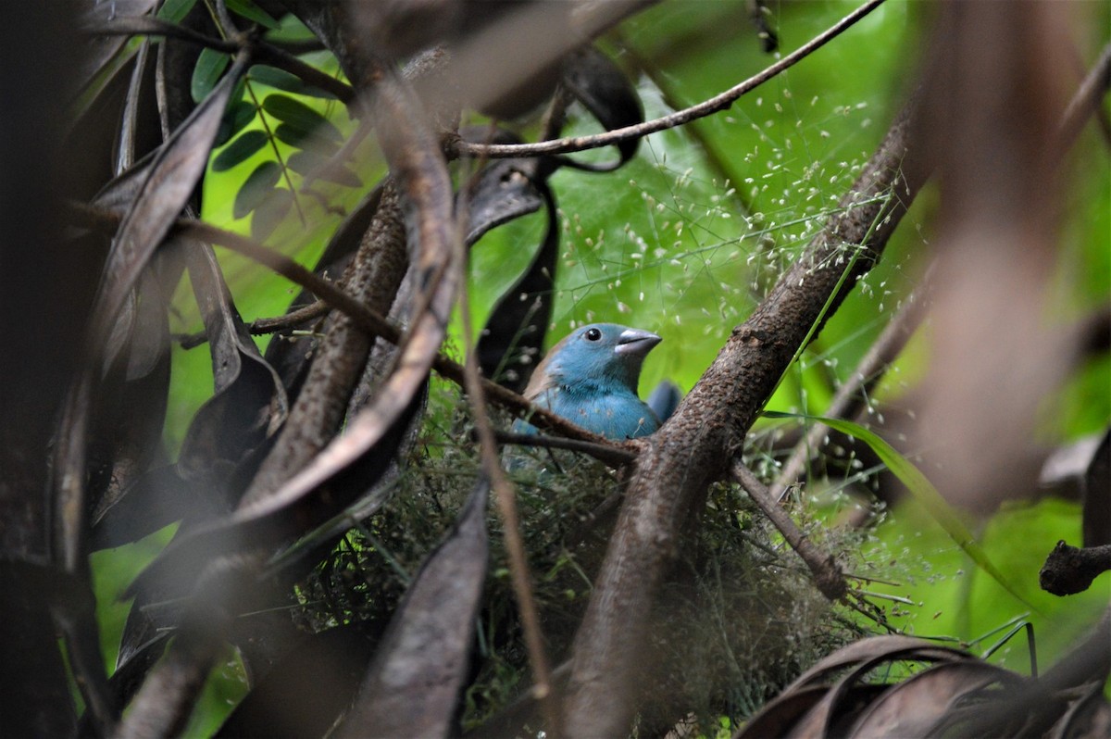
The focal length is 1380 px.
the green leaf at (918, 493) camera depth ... 37.0 cm
